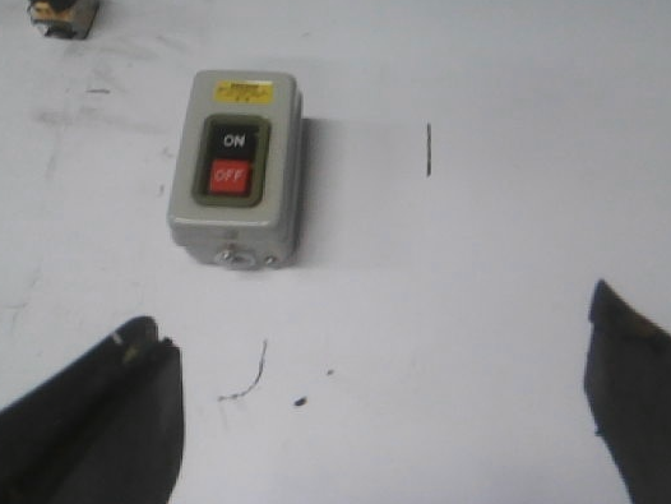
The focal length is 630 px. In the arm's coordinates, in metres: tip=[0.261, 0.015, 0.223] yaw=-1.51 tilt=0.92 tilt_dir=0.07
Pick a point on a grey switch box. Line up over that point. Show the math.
Grey switch box: pixel (235, 188)
Spot straight below the gripper: (391, 491)
Error right in the picture ≈ -0.071 m
Error up in the picture ≈ 0.126 m
Picture right, in the arm's axes = (cos(yaw), sin(yaw)) = (cos(-1.51), sin(-1.51)) = (0.061, -0.998)
Picture up, in the arm's axes = (-sin(yaw), cos(yaw)) = (0.998, 0.061)
Move = error right × picture right + error up × picture up = -0.071 × (0.061, -0.998) + 0.126 × (0.998, 0.061) = (0.121, 0.079) m
New position = tip + move = (0.261, 0.015) + (0.121, 0.079) = (0.382, 0.094) m
Length of the move = √(0.121² + 0.079²) = 0.145 m
Already lined up (within 0.02 m)? 0.145 ≥ 0.02, so no
